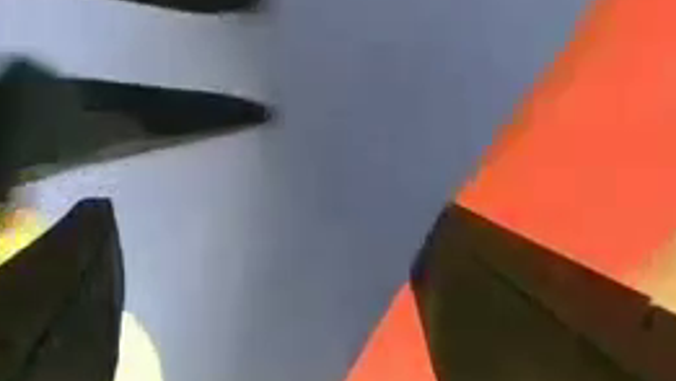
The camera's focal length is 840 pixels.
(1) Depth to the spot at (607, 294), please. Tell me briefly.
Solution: Somewhere near 8.3 cm.
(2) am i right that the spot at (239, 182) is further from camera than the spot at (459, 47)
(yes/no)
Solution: Yes
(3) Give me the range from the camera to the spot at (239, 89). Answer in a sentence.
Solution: It's about 21.4 cm away.
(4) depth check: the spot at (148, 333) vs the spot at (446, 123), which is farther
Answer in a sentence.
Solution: It's the spot at (148, 333).
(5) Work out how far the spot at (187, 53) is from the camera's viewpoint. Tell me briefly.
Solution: Roughly 22.5 cm.
